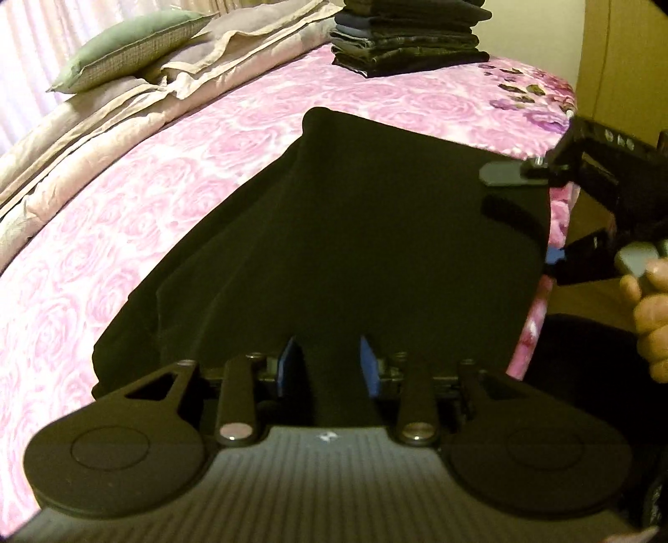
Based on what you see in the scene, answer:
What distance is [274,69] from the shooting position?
70.8cm

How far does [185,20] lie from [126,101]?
0.894ft

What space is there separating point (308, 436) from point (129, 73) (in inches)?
33.34

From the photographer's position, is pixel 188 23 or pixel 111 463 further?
pixel 188 23

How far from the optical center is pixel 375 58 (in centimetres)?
54.3

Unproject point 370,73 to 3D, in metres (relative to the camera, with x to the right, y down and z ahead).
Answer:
(0.073, -0.418, 0.567)

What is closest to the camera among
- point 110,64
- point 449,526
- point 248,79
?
point 449,526

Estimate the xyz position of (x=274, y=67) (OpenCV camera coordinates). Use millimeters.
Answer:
(-168, -554, 715)

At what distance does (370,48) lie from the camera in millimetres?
535

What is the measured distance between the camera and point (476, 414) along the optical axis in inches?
2.46

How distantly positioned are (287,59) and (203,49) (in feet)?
0.791

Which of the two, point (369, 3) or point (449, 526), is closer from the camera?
point (449, 526)

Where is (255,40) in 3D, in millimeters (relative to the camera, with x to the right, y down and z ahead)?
(-212, -608, 647)

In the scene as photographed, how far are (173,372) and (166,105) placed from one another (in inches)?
27.17

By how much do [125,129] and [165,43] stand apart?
258 millimetres

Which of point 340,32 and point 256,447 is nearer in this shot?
point 256,447

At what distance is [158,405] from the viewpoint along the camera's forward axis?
0.063 metres

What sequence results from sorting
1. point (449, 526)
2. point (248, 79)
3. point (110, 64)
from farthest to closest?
point (248, 79) > point (110, 64) > point (449, 526)

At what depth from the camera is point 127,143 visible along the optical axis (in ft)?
1.659

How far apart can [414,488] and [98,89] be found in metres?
0.847

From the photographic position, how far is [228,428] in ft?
0.200

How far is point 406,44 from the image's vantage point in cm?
55.9

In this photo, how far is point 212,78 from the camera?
58.4 cm
